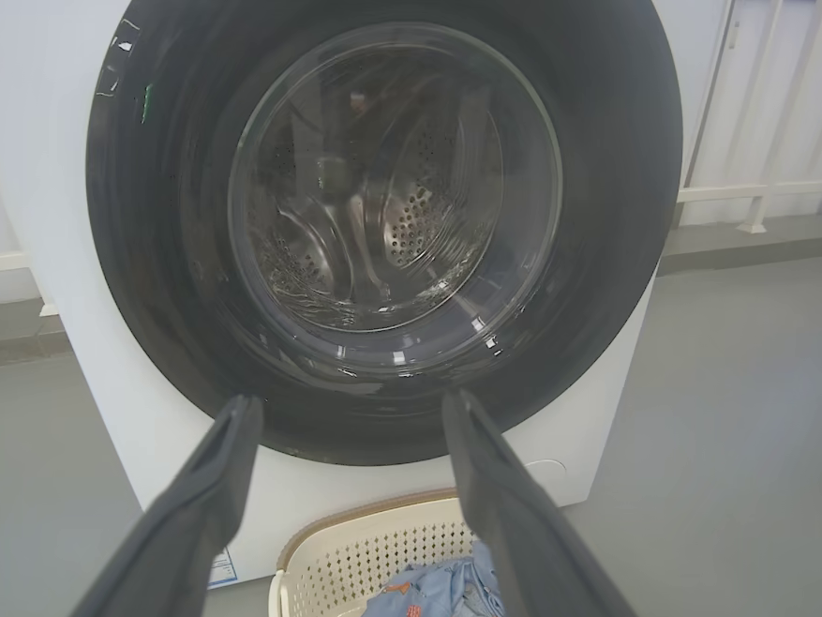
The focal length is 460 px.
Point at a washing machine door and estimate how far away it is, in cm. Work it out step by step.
Pixel: (158, 279)
Endpoints: (93, 231), (666, 231)
Apparent span = 666 − 93 = 573 px
Physical span ≈ 47.2 cm
Distance = focal length × physical span ÷ apparent span = 460 × 47.2 ÷ 573 = 37.9 cm
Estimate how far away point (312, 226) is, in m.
0.446
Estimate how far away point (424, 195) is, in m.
0.457
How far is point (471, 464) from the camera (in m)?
0.091
